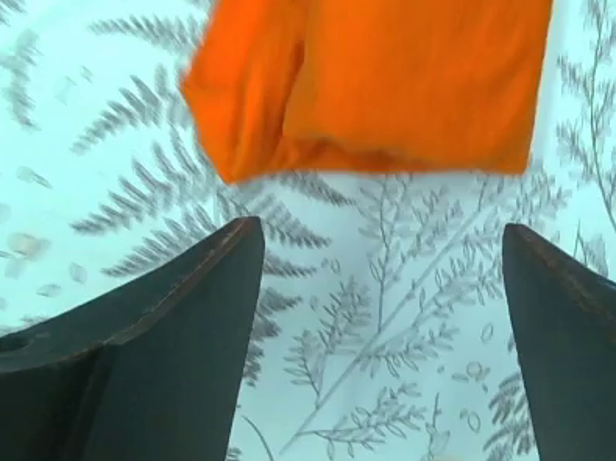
pointing line of jaws within 0.04 metres of the cloth near 375,42
(Y/N)
Y

How far forward until the jaws are level with the cloth near 375,42? Answer in a sentence.
Looking down the gripper's axis, the fingertips are behind the cloth near 375,42 by 0.042 metres.

